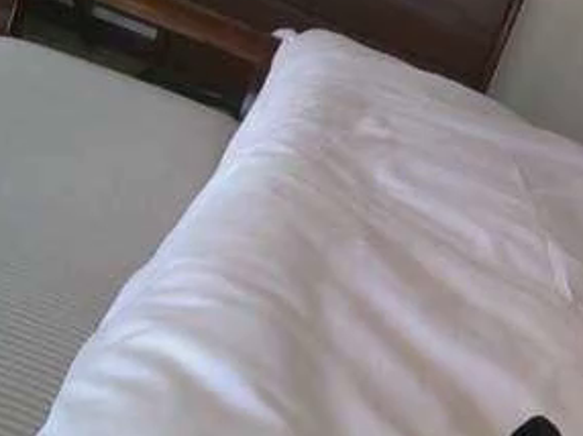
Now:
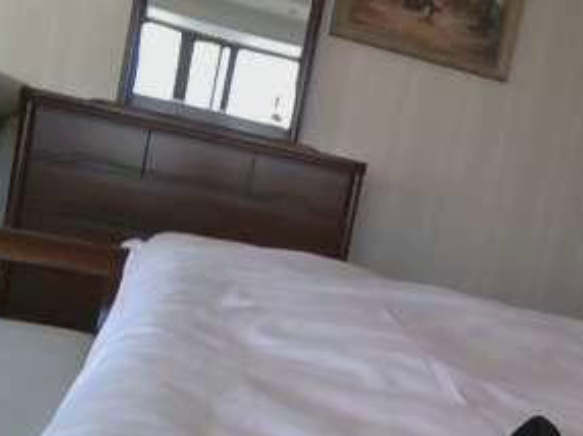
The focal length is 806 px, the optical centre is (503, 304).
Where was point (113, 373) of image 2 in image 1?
[243, 198]
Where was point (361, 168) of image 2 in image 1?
out of view
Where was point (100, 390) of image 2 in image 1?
[229, 216]
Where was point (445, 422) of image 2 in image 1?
[546, 323]
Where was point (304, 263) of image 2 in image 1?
[446, 92]
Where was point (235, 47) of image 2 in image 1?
out of view
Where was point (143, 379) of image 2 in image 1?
[269, 214]
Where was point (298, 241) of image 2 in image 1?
[446, 51]
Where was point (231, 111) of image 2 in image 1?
out of view
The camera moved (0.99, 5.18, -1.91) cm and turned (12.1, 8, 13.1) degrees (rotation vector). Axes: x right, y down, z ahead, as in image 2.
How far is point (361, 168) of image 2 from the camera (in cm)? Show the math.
Same point in image 1: out of view, so can't triangulate
Depth by eye ≈ 302.8 cm
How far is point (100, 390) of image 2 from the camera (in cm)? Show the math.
Same point in image 1: (229, 216)
Lens distortion: small
Corrected for the turn = (229, 216) rotated by (-12.1, -8, -13.1) degrees = (100, 468)
Parallax in y = 468 - 390 = 78 px
Pixels from centre = 468 - 304 = 164 px
Depth = (focal length · move down - pixels from centre · move ahead) / parallax = (806 · 5.18 - 164 · (-1.91)) / 78 = (4175.08 - (-313.24)) / 78 = 4488.32 / 78 = 57.5 cm
